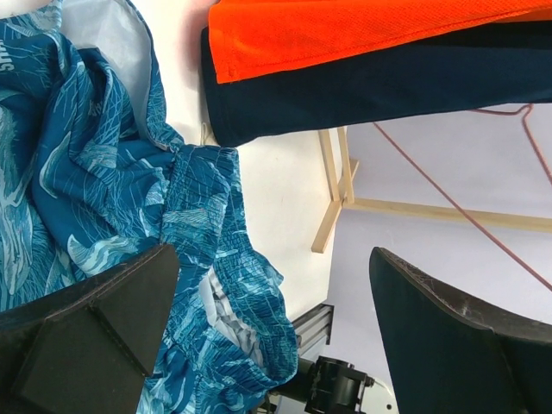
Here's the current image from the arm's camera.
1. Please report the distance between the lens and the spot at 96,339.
Roughly 8.8cm.
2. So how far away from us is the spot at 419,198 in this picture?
Roughly 82.6cm.
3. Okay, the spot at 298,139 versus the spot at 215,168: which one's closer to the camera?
The spot at 215,168.
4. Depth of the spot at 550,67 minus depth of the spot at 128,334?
Roughly 16.2cm.
